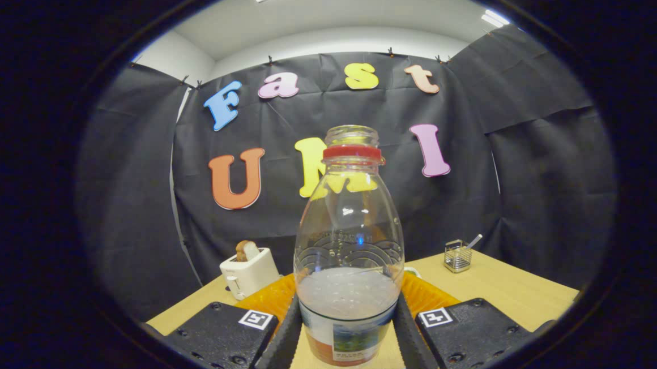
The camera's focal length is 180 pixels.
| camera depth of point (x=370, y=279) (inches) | 2.9 |
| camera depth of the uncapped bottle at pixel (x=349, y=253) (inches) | 3.1 |
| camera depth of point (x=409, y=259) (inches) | 28.1 |
